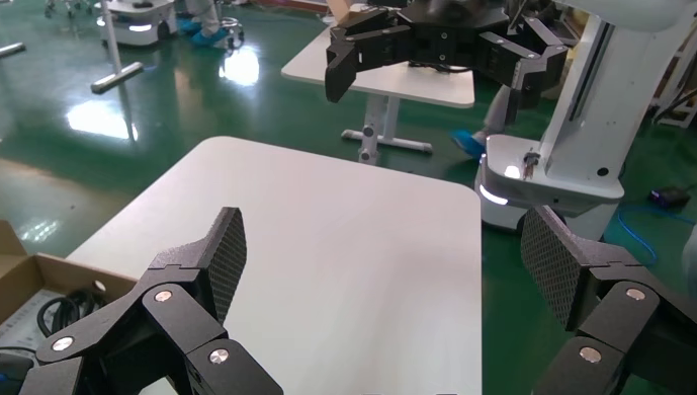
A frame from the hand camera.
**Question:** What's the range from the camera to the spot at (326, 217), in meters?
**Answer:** The estimated depth of the spot at (326, 217) from the camera is 0.768 meters.

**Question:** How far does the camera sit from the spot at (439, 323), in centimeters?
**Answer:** The distance between the lens and the spot at (439, 323) is 60.0 centimeters.

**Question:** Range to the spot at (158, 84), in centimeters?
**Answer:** The spot at (158, 84) has a depth from the camera of 289.7 centimeters.

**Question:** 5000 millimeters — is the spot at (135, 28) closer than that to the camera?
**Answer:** Yes.

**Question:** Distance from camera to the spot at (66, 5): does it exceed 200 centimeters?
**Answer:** Yes.

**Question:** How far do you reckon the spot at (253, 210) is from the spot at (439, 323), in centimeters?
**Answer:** The spot at (439, 323) lies at a distance from the spot at (253, 210) of about 36.4 centimeters.

